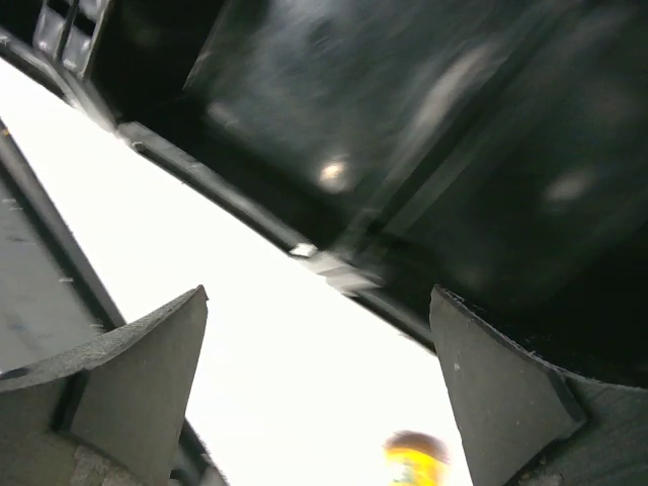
Input: Work out how far the spot at pixel column 388, row 246 is from the spot at pixel column 406, row 267. (Unit: centimetres) Tell me briefly.
Output: Around 1.6 centimetres.
Input: Estimate the distance that separates the spot at pixel column 259, row 135 and the spot at pixel column 127, row 162. (Unit: centimetres) Tell me briefly.
Output: Estimated: 8.3 centimetres.
Input: Based on this photo, what's the distance between the spot at pixel column 339, row 349 and the spot at pixel column 502, row 440? (Unit: centimetres) Answer in a sentence.
Output: It's about 17.7 centimetres.
Input: the spot at pixel column 326, row 289 further from lens than the spot at pixel column 259, row 135
Output: yep
